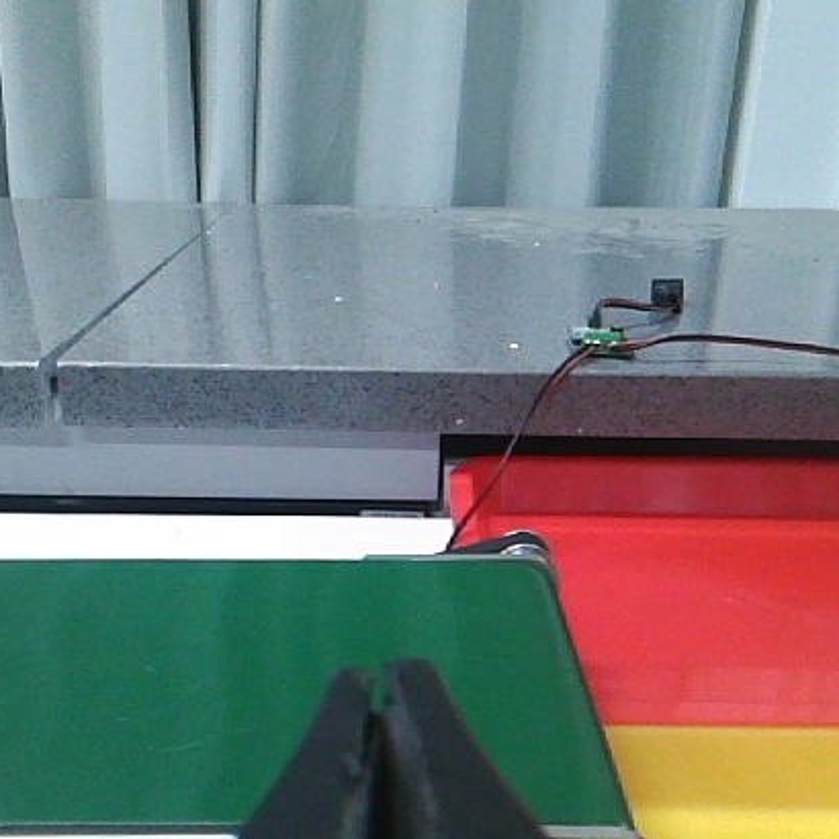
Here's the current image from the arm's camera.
The red tray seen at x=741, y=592 left of the gripper?

no

What distance along the pointing axis separates the jaws from the red tray (metres)?

approximately 0.369 metres

